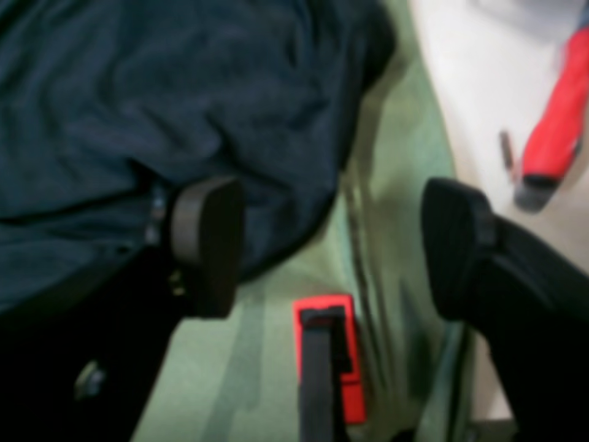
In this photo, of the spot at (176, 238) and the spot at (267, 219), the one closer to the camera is the spot at (176, 238).
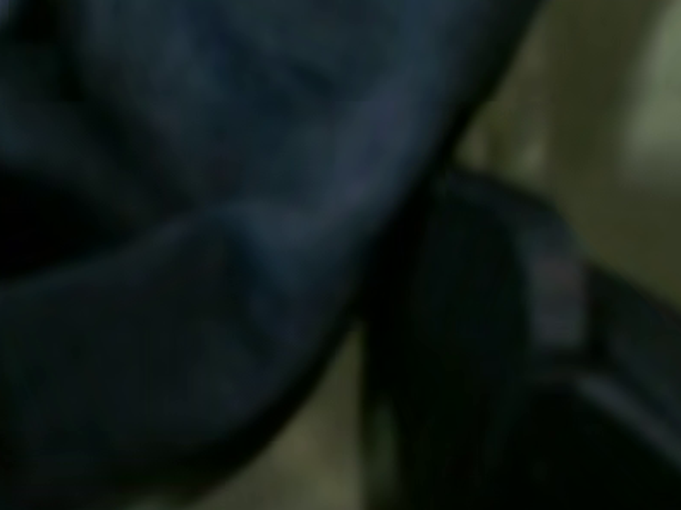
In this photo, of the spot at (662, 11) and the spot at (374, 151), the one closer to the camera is the spot at (374, 151).
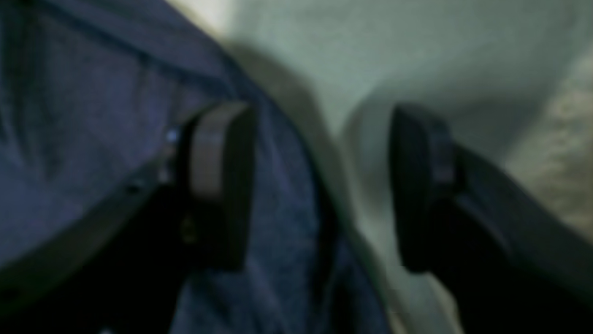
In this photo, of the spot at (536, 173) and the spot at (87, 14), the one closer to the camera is the spot at (536, 173).
